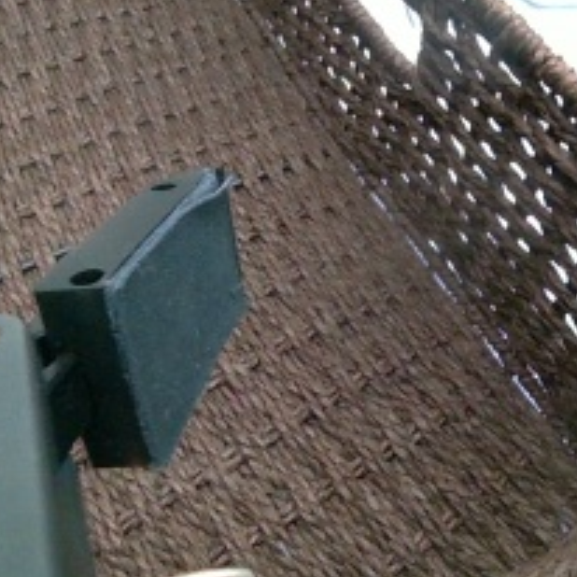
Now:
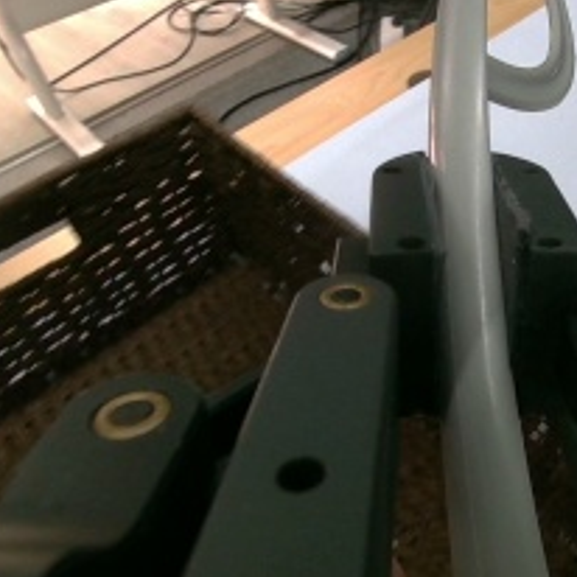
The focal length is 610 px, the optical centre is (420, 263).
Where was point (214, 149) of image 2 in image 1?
out of view
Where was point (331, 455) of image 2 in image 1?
on the gripper
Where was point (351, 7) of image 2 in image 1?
out of view
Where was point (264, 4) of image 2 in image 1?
out of view
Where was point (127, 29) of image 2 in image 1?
out of view
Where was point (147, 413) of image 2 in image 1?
on the gripper
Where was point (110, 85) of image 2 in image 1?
out of view
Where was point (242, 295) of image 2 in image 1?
out of view
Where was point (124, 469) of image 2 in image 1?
on the gripper
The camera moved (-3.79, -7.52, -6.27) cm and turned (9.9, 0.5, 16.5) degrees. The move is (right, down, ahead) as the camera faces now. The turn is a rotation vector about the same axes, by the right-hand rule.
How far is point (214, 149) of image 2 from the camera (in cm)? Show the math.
Match in image 1: out of view, so can't triangulate
Depth ≈ 35.8 cm
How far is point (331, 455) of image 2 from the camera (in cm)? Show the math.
Match in image 1: it moves with the camera, so can't triangulate
Depth ≈ 5.6 cm
